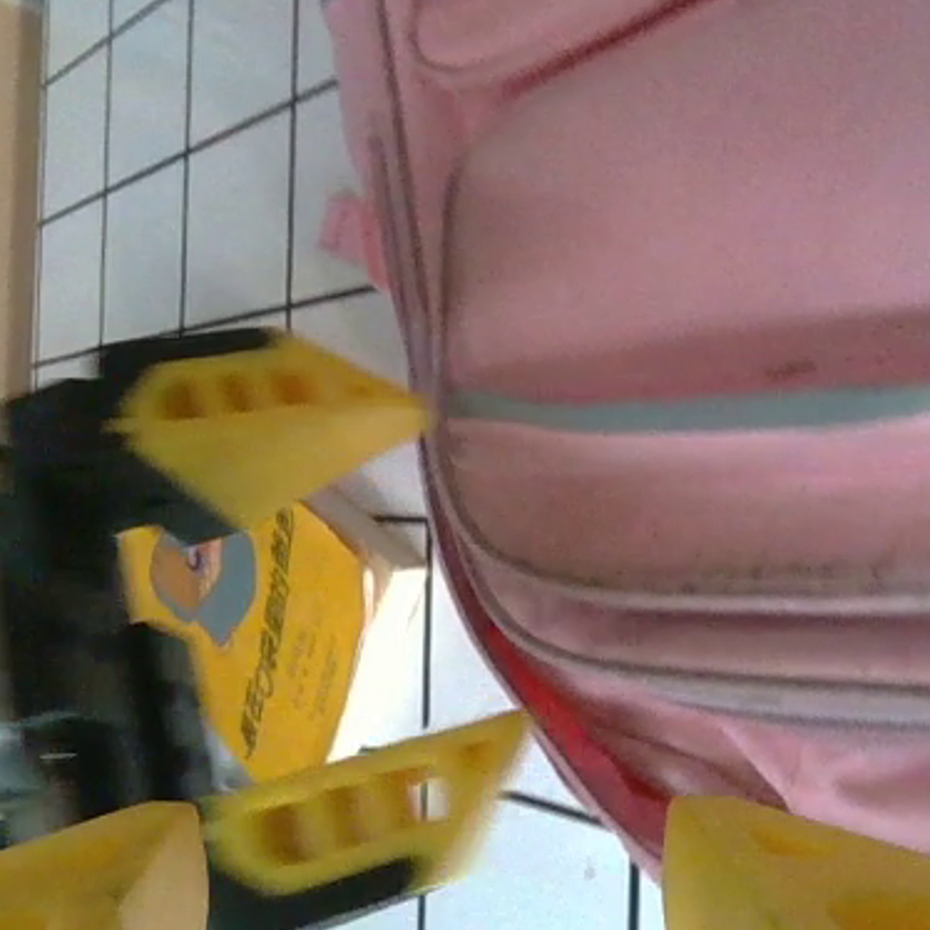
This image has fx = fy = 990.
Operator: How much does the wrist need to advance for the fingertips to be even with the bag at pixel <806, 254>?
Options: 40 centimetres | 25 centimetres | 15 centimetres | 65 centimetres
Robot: 15 centimetres
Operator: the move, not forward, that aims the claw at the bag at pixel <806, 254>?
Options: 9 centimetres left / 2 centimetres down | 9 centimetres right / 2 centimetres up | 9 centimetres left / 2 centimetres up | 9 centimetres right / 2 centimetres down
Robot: 9 centimetres right / 2 centimetres up
